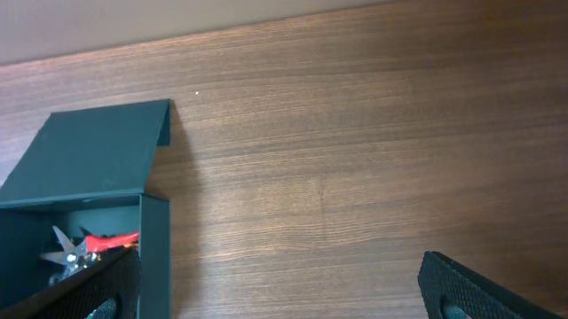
Would moving the gripper 40 centimetres in its pointing direction leave it still before the lid at x=87, y=158? True or false?
False.
what depth is the box at x=74, y=186 at
Report lengths in cm.
36.7
Sideways, where's the lid at x=87, y=158 compared to the fingertips? Report lengths in cm.
27.1 to the left
which way to nudge the arm for the box at x=74, y=186, left or right
left
